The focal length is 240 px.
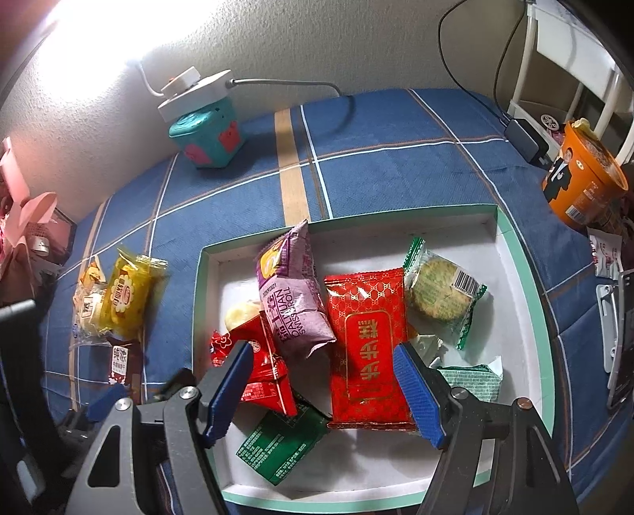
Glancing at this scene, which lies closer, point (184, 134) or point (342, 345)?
point (342, 345)

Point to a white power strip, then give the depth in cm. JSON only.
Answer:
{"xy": [190, 91], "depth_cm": 19.9}

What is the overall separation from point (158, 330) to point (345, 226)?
22.4 centimetres

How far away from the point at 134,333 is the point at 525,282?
0.398 meters

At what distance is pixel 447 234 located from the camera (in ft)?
0.676

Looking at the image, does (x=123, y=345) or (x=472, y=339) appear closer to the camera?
(x=472, y=339)

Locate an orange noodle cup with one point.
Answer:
[582,182]

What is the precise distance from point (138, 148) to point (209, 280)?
34.3cm

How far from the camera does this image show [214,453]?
0.157 m

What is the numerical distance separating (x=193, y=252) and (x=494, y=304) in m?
0.311

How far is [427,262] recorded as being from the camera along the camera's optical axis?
0.584ft

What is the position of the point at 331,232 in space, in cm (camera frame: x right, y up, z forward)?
(1.0, 4.0, 20.9)

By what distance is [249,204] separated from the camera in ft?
0.849

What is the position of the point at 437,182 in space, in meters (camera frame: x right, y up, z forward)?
(0.128, 0.106, 0.231)

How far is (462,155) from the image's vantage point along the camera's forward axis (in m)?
0.243

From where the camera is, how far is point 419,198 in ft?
0.741

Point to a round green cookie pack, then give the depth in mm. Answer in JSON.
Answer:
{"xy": [440, 297], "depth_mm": 168}

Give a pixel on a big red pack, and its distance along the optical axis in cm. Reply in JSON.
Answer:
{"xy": [364, 348], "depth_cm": 15.5}

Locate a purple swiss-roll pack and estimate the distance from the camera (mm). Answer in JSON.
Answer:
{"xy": [293, 301], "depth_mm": 160}

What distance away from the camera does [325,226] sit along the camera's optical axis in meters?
0.204

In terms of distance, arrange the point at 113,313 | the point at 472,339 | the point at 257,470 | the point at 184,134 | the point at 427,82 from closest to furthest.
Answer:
the point at 257,470, the point at 472,339, the point at 113,313, the point at 184,134, the point at 427,82

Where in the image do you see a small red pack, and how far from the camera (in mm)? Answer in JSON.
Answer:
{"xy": [261, 376], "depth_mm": 143}

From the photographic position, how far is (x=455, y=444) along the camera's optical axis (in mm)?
46
